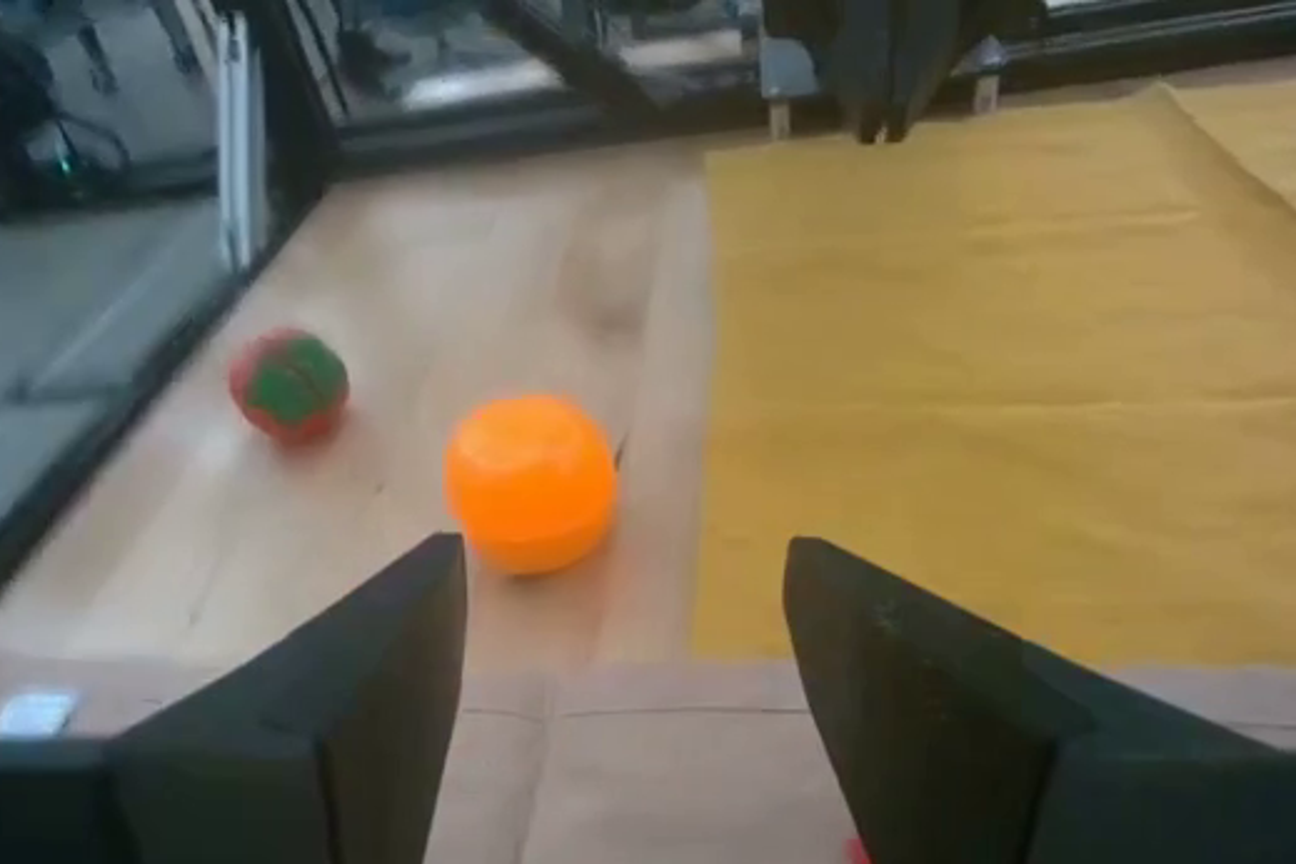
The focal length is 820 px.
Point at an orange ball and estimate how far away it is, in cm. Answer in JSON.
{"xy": [530, 473], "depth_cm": 23.6}
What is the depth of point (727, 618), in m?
0.23
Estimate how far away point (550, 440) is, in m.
0.24
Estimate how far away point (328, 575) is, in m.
0.28
